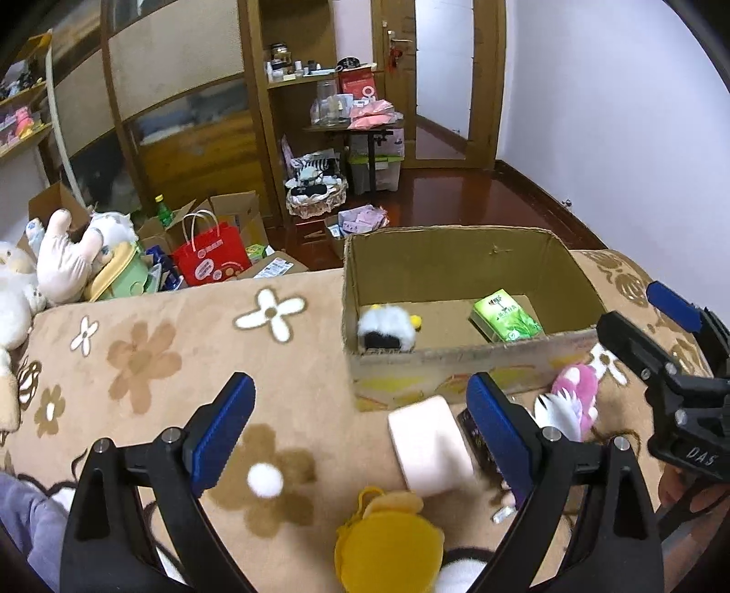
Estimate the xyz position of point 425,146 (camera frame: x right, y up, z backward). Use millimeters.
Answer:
(453, 1072, -1749)

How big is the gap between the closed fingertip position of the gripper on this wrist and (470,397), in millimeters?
52

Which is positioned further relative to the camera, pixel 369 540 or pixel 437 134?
pixel 437 134

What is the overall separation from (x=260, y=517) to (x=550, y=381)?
12.47 inches

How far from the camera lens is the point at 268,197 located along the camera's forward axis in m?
1.201

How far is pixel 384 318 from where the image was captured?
0.282 m

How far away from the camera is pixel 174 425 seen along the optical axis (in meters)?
0.244

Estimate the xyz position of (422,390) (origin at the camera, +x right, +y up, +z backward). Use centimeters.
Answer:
(5.2, -7.9, -22.8)

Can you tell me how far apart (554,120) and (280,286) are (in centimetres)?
177.5

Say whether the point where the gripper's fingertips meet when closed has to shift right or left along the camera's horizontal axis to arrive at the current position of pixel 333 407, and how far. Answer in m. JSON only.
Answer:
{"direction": "left", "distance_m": 0.027}

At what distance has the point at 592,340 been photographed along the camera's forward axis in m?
0.187

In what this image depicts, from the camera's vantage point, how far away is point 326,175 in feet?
3.877

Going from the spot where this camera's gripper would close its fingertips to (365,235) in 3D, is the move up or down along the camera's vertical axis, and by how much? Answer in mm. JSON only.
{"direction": "up", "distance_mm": 98}

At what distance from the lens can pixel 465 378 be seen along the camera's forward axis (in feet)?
0.705

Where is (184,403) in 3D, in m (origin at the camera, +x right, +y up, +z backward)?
(-0.207, -0.124, -0.264)

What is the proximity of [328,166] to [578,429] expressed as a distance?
1.312 meters

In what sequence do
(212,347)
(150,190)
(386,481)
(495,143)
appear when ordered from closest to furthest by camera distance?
(386,481), (212,347), (150,190), (495,143)

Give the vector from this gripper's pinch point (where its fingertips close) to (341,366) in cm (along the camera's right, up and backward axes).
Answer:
(-2.2, -3.8, -16.7)

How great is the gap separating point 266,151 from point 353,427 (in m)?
1.147

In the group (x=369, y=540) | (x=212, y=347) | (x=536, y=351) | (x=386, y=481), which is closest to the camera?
(x=369, y=540)

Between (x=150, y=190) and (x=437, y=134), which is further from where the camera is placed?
(x=437, y=134)

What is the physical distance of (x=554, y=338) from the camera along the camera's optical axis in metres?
0.176

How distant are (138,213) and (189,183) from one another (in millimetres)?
392

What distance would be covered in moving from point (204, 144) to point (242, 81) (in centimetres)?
34.6

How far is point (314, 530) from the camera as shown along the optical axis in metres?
0.178

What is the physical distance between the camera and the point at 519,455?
6.3 cm

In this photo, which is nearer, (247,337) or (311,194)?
(247,337)
